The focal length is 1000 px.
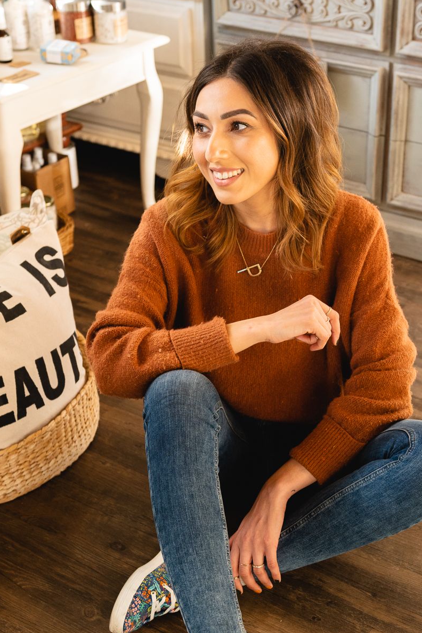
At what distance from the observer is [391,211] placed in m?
2.94

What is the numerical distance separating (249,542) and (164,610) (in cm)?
25

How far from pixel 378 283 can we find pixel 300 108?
11.8 inches

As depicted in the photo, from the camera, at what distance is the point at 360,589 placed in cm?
174

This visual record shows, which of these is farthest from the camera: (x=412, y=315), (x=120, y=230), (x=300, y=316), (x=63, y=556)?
(x=120, y=230)

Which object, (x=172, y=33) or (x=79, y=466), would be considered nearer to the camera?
(x=79, y=466)

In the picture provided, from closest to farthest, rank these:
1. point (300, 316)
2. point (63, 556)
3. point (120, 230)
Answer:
1. point (300, 316)
2. point (63, 556)
3. point (120, 230)

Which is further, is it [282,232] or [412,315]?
[412,315]

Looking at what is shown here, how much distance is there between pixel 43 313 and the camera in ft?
6.43

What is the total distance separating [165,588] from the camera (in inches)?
65.0

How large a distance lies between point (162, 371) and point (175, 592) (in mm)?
332

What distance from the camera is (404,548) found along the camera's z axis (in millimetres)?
1840

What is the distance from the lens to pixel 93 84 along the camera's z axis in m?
2.71

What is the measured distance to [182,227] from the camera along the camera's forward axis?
1.61 meters

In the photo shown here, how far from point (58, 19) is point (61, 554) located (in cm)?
171

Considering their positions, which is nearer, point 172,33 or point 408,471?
point 408,471

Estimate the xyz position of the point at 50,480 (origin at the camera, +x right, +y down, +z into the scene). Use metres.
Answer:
(-0.33, 0.34, 2.05)

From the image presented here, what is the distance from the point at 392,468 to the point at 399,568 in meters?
0.37

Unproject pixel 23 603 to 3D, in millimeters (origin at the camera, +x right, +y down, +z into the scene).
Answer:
(-326, 500, 1735)

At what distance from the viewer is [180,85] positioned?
10.7ft

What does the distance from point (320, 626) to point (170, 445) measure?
474 mm

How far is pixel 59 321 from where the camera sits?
78.6 inches

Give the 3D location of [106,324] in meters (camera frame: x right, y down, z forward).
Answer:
(-0.16, 0.01, 1.58)
